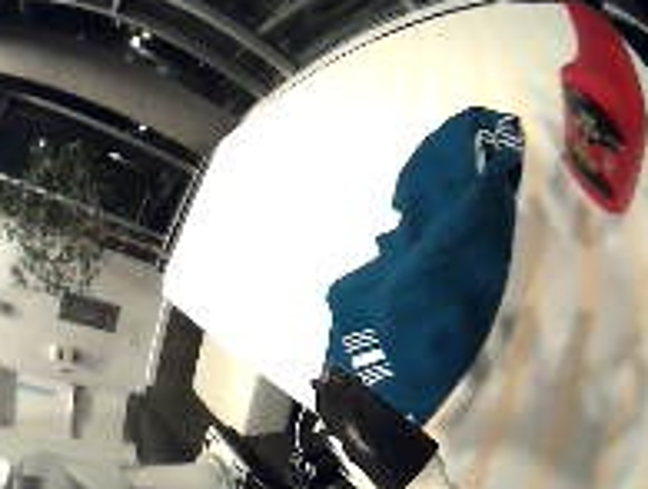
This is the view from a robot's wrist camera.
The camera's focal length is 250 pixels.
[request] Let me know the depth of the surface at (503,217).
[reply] 0.214 m.
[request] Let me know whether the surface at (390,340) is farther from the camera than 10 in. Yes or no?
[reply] No.
